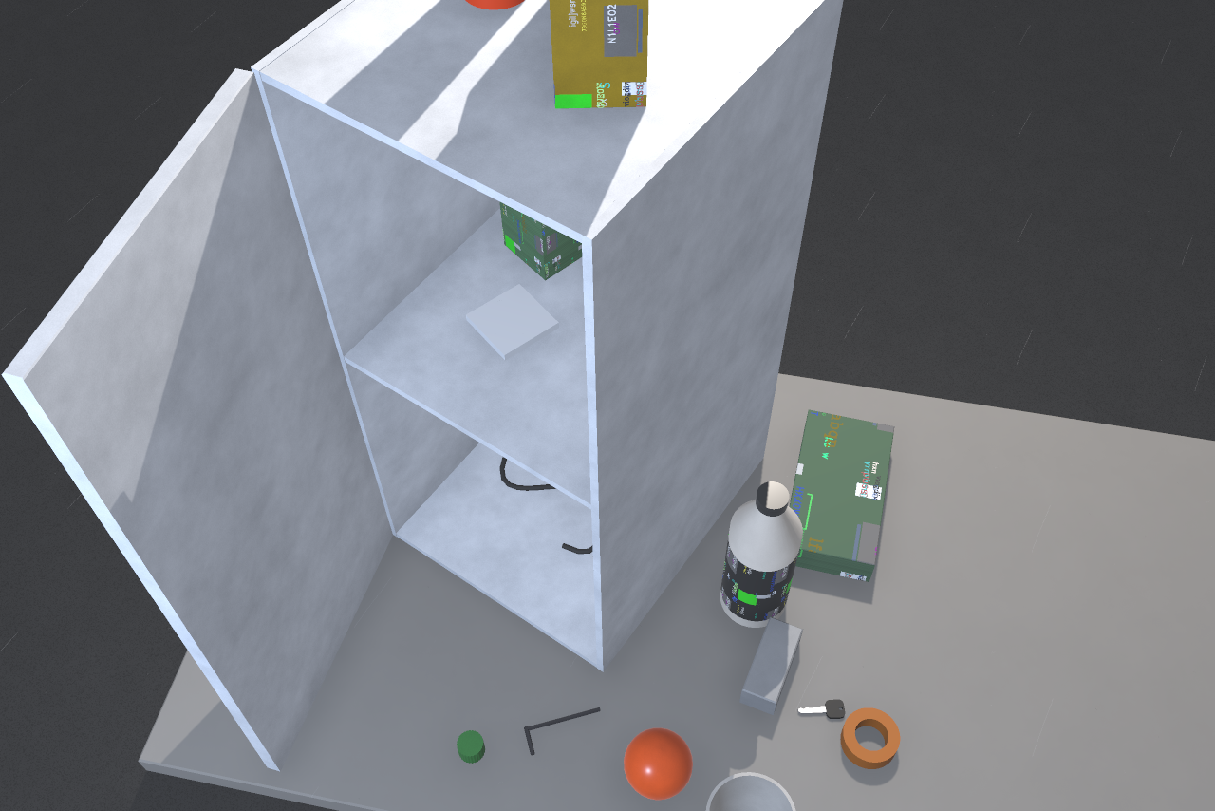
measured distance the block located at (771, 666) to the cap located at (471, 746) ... 0.3 m
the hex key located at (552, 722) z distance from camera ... 1.2 m
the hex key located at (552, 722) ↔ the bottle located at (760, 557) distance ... 0.3 m
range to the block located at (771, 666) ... 1.2 m
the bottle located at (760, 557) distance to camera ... 1.1 m
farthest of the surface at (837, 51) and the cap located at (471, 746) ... the surface at (837, 51)
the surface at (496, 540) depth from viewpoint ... 1.3 m
